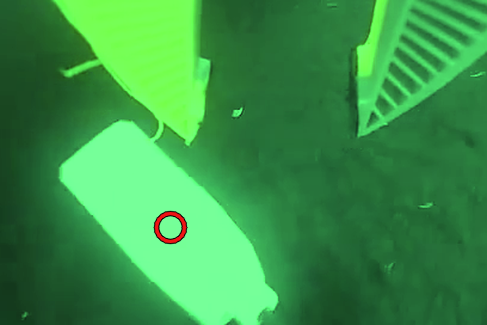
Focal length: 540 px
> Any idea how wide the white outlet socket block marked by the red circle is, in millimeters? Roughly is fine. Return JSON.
{"result_mm": 28}
